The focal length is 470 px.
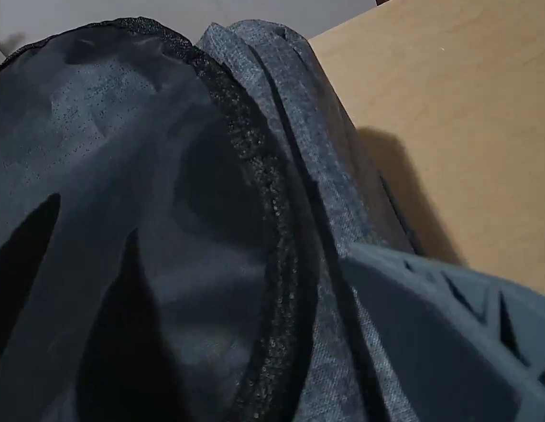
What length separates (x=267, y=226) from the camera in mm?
133

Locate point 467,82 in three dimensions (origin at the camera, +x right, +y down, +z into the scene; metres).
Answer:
(0.157, -0.098, 0.371)

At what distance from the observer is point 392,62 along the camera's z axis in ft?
1.348

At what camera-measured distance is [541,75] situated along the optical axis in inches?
13.80

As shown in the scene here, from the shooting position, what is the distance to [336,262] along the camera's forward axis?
5.54 inches

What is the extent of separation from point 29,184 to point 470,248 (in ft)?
0.840

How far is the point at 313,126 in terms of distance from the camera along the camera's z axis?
0.584 ft

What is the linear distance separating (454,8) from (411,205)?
21.5cm

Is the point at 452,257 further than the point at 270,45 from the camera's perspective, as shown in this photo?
Yes

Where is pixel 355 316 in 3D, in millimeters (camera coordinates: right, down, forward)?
(22, 28, 131)

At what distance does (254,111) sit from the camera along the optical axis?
0.168 m

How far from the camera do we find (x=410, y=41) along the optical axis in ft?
1.369

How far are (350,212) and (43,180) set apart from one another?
0.407 ft

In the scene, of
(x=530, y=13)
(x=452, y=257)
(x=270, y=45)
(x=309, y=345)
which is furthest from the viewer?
(x=530, y=13)

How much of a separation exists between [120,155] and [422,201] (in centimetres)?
22.7

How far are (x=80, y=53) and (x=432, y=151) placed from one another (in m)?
0.254

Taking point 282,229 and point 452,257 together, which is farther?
point 452,257

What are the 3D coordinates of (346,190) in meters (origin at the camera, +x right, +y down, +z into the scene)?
(0.025, -0.006, 0.158)

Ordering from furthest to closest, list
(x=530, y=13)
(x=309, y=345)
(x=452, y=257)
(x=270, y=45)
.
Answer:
(x=530, y=13)
(x=452, y=257)
(x=270, y=45)
(x=309, y=345)

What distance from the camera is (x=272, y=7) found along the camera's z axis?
1.502 meters

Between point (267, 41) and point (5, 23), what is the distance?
1.626 meters

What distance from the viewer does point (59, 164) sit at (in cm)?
18.4
